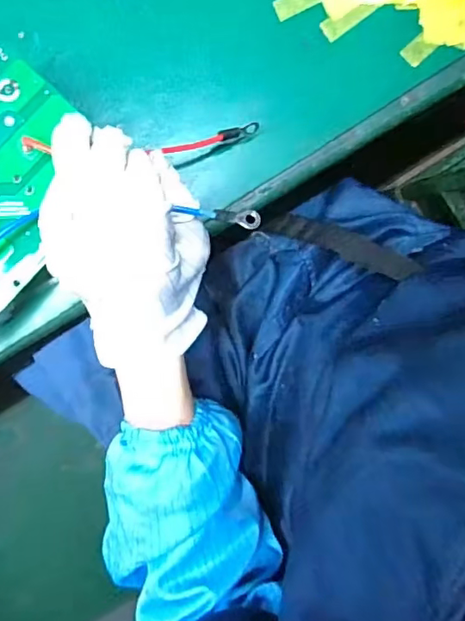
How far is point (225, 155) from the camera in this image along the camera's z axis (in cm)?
35.5

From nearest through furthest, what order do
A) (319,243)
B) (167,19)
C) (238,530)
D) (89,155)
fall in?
(89,155) → (167,19) → (238,530) → (319,243)

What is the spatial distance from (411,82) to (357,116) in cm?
4.5

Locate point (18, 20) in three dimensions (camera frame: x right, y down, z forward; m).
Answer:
(-0.147, -0.199, 0.324)

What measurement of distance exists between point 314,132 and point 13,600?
4.325 feet

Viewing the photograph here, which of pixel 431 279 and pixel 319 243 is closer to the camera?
pixel 431 279

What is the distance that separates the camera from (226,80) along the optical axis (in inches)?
13.98

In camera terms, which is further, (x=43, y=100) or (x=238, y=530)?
(x=238, y=530)

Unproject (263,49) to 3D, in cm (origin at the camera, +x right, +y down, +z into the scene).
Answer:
(2.2, -18.4, 35.5)

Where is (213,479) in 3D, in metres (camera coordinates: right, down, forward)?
(-0.014, 0.103, 0.361)

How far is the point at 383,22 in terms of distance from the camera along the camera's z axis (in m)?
0.363

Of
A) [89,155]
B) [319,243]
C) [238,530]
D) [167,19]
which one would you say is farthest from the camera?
[319,243]

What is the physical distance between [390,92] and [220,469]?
0.915 ft

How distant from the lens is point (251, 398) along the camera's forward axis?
0.452 metres

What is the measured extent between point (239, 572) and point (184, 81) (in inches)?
12.93

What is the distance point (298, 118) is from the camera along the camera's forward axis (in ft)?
1.179

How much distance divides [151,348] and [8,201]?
0.127 meters

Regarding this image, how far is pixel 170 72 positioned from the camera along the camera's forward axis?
0.349m

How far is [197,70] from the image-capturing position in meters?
0.352

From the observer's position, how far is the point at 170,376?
1.154 ft

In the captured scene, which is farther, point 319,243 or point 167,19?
point 319,243

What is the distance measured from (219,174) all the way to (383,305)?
14.3 centimetres

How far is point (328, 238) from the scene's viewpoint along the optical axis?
17.75 inches
